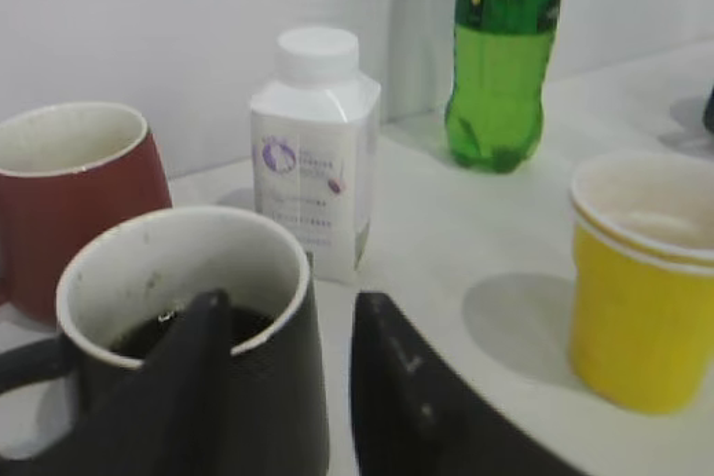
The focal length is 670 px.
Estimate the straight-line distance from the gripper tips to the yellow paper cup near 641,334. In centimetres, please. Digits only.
18.6

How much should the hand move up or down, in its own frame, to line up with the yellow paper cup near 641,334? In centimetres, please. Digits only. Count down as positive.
7.3

